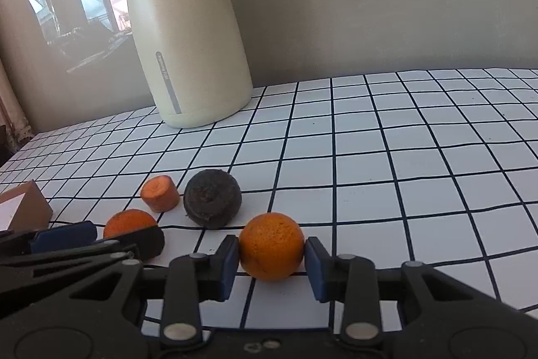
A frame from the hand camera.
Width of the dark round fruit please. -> Approximately 0.042 metres.
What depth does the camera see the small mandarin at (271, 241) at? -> Approximately 0.135 metres.
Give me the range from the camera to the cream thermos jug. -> Approximately 0.306 metres.
